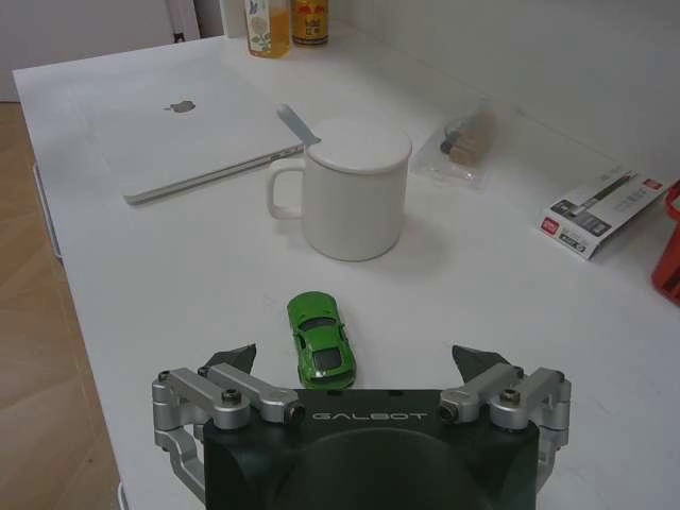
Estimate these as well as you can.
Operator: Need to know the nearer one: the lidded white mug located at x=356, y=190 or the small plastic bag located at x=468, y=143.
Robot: Looks like the lidded white mug.
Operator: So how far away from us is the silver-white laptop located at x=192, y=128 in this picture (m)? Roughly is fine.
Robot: 0.50 m.
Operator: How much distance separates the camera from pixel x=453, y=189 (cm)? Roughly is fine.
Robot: About 45 cm.
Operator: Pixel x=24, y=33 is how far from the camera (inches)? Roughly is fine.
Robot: Around 69 in.
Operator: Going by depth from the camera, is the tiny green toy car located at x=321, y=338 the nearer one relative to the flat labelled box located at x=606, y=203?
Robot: yes
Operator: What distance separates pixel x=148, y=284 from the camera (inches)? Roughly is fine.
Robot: It's 13 in away.
